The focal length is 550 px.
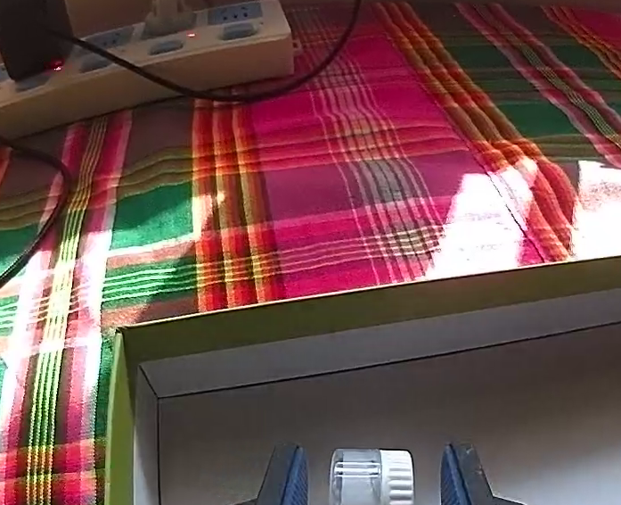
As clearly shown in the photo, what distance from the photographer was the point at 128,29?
32.2 centimetres

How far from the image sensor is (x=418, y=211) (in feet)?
0.703

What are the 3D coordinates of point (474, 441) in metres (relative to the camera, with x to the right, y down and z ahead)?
(0.046, 0.053, 0.143)

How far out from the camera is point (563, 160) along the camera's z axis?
235mm

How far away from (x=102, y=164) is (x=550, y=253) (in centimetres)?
20.8

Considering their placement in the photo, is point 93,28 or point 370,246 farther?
point 93,28

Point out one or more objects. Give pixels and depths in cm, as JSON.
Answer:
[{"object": "black charger", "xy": [25, 20], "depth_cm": 27.0}, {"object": "power strip", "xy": [105, 74], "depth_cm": 28.1}, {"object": "white lid", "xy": [372, 504], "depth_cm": 10.8}]

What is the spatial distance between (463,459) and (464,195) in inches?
5.44

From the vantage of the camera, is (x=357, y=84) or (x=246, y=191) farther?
(x=357, y=84)

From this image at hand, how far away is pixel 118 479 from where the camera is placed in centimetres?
11.2

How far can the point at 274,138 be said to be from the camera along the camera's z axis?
10.10 inches

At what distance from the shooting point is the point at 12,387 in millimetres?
167

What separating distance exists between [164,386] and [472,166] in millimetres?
161

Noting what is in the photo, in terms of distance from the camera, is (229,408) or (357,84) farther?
(357,84)

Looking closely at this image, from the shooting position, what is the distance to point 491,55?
1.064 ft

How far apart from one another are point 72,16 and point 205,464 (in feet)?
1.166

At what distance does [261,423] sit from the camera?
0.498 feet

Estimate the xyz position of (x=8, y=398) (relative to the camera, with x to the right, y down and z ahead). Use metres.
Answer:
(-0.106, 0.046, 0.164)
